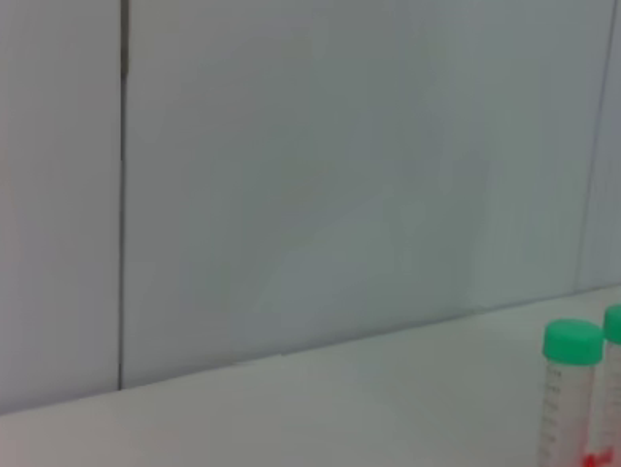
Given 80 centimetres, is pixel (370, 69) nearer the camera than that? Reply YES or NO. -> YES.
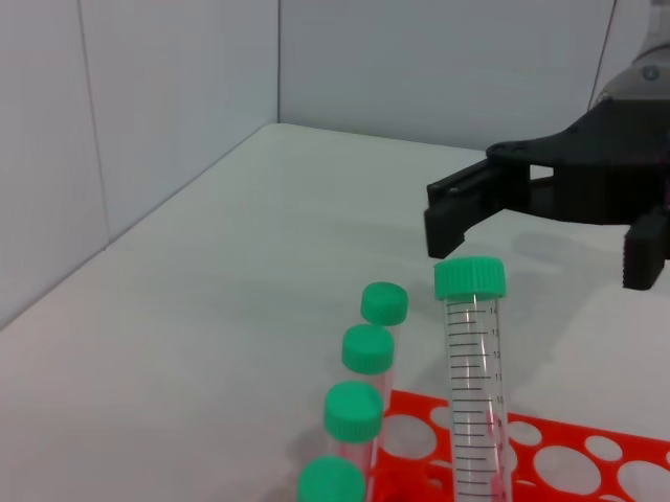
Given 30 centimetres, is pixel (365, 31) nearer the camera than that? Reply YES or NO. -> NO.
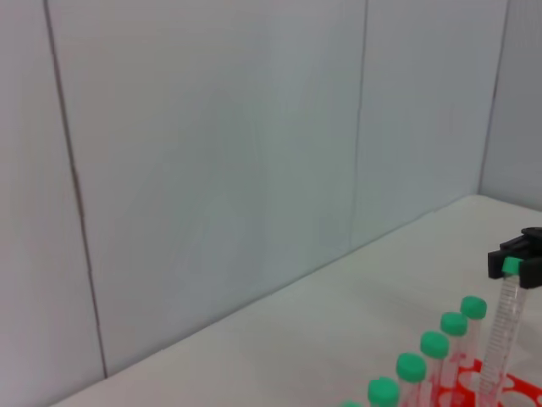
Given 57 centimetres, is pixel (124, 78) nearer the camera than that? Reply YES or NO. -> YES.
